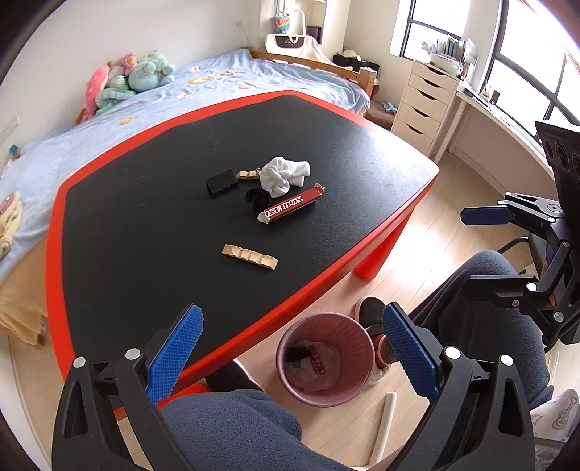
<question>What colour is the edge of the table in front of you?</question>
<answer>The edge of the table is red.</answer>
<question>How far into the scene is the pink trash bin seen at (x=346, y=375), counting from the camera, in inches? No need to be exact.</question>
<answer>roughly 19 inches</answer>
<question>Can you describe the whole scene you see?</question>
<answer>I see a bedroom with a dark-topped table holding a few small items, including a crumpled white item and a wrapped snack-like strip. A pinkish bin stands on the wooden floor beside the table, and behind it are a bed with stuffed toys and a white drawer unit near the windows. Parts of grippers and a person's legs are visible around the edges.</answer>
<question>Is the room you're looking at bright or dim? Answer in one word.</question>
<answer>Bright</answer>
